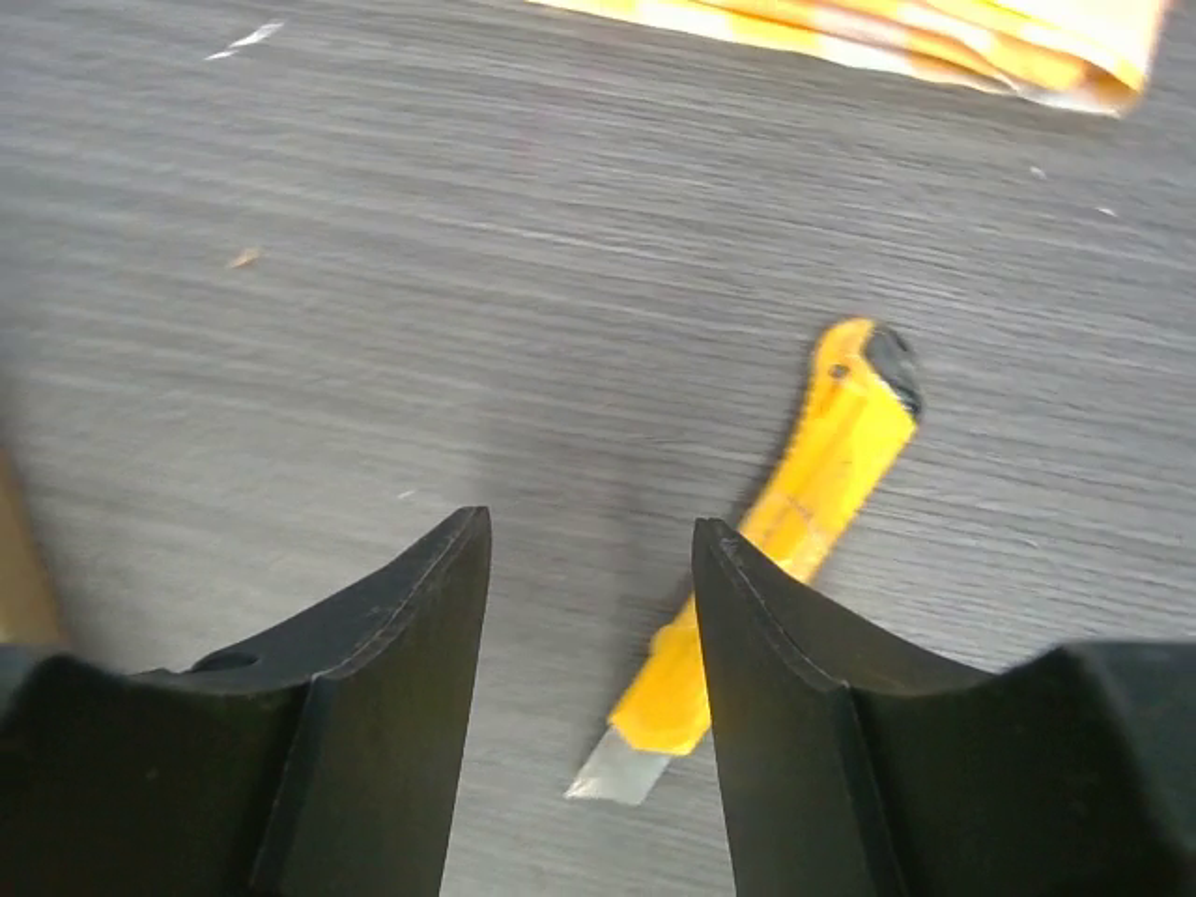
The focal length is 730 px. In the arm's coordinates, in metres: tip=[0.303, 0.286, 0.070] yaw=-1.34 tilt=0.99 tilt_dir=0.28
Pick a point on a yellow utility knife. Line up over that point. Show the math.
Yellow utility knife: at (862, 410)
Going straight down, the gripper lands at: (606, 535)
Offset right in the picture ≈ 0.068 m
Offset up in the picture ≈ 0.032 m
Picture right, in the arm's axes = (cos(yaw), sin(yaw)) = (cos(-1.34), sin(-1.34)) = (0.229, -0.973)
Picture up, in the arm's axes = (-sin(yaw), cos(yaw)) = (0.973, 0.229)
Move = offset right * picture right + offset up * picture up = 0.068 * (0.229, -0.973) + 0.032 * (0.973, 0.229) = (0.047, -0.059) m
Goal = tip + move = (0.303, 0.286) + (0.047, -0.059) = (0.350, 0.227) m
Length of the move = sqrt(0.047^2 + (-0.059)^2) = 0.075 m
Lined up to begin with (within 0.02 m)? 0.075 >= 0.02, so no
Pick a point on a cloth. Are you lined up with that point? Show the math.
Cloth: at (1069, 55)
Going straight down, the gripper lands at: (606, 535)
Offset right in the picture ≈ 0.121 m
Offset up in the picture ≈ 0.123 m
Picture right, in the arm's axes = (cos(yaw), sin(yaw)) = (cos(-1.34), sin(-1.34)) = (0.229, -0.973)
Picture up, in the arm's axes = (-sin(yaw), cos(yaw)) = (0.973, 0.229)
Move = offset right * picture right + offset up * picture up = 0.121 * (0.229, -0.973) + 0.123 * (0.973, 0.229) = (0.147, -0.090) m
Goal = tip + move = (0.303, 0.286) + (0.147, -0.090) = (0.450, 0.196) m
Length of the move = sqrt(0.147^2 + (-0.090)^2) = 0.172 m
Lined up (within 0.02 m)? 0.172 >= 0.02, so no
